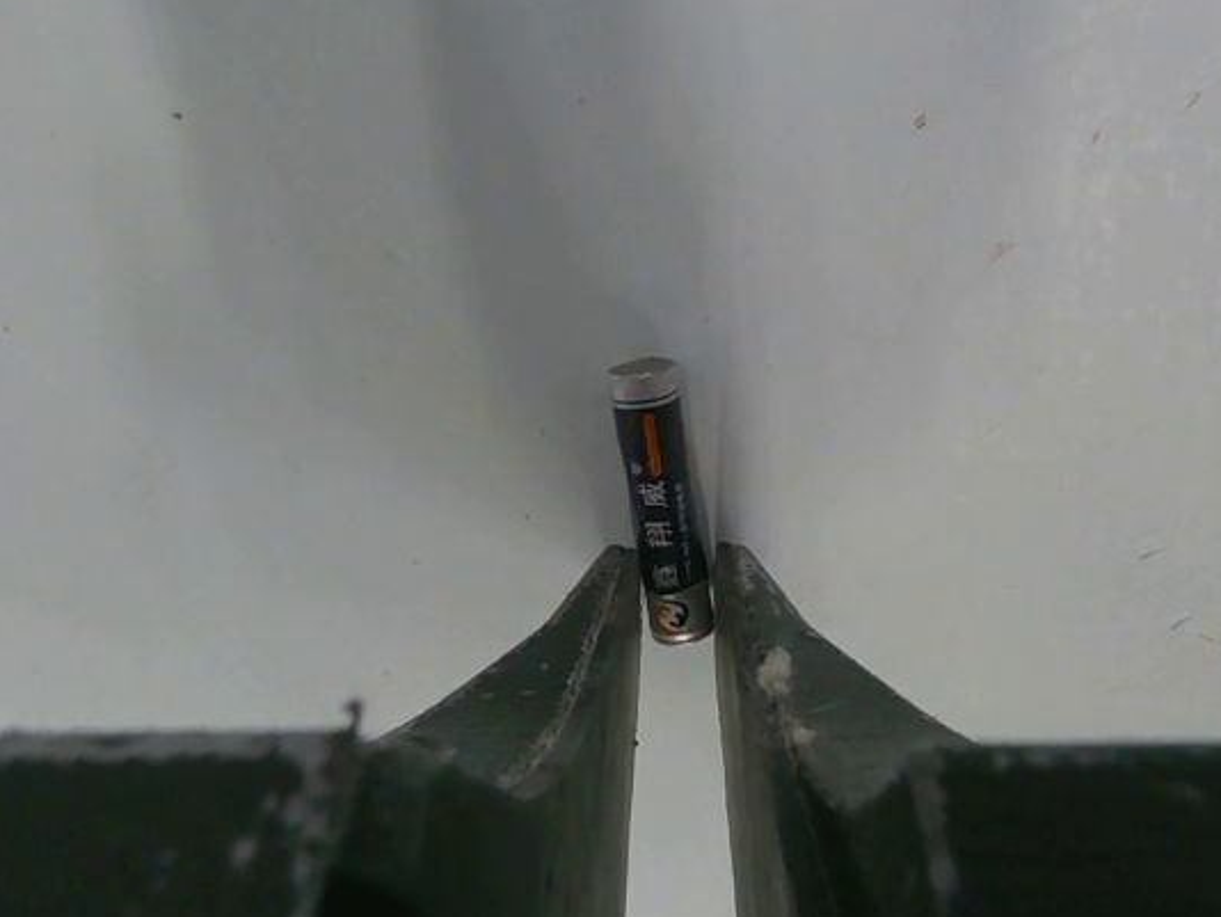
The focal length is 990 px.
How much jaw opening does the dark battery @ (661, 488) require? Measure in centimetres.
About 1.1 centimetres.

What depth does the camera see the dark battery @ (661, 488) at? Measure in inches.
About 5.5 inches.

